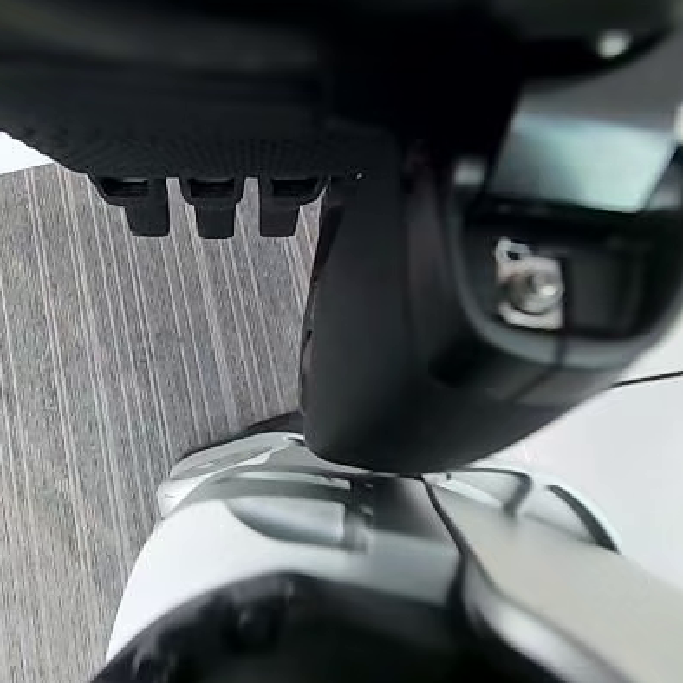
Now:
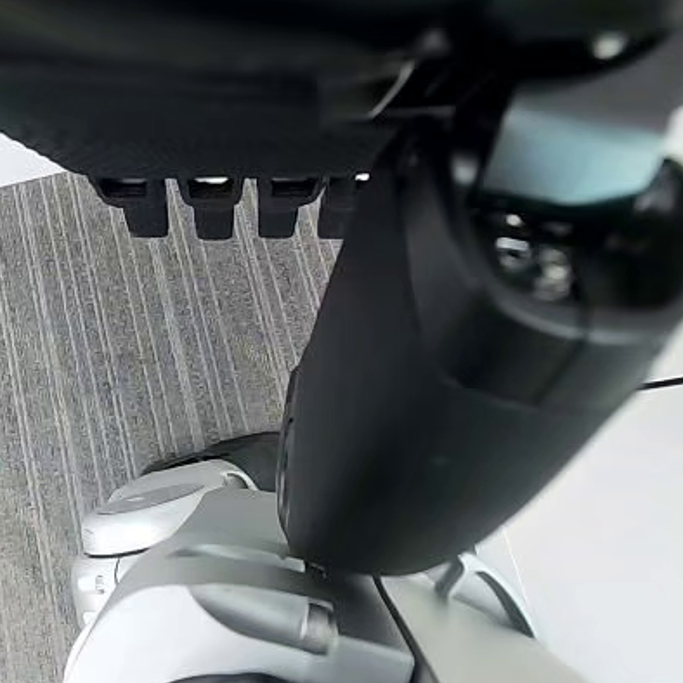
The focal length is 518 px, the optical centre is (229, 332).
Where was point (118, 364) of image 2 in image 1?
[156, 342]
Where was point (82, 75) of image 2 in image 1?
on the gripper
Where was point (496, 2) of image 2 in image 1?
on the gripper
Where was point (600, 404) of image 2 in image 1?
on the gripper
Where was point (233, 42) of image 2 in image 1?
on the gripper
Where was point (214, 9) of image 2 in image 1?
on the gripper
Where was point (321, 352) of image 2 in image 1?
on the gripper
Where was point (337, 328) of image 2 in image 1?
on the gripper
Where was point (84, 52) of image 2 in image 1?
on the gripper
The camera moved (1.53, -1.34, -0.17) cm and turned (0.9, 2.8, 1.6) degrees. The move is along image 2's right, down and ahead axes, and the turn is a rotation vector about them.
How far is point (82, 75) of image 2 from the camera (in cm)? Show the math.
Same point in image 1: it moves with the camera, so can't triangulate
Depth ≈ 5.2 cm
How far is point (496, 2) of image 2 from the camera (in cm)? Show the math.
Same point in image 1: it moves with the camera, so can't triangulate
Depth ≈ 4.4 cm
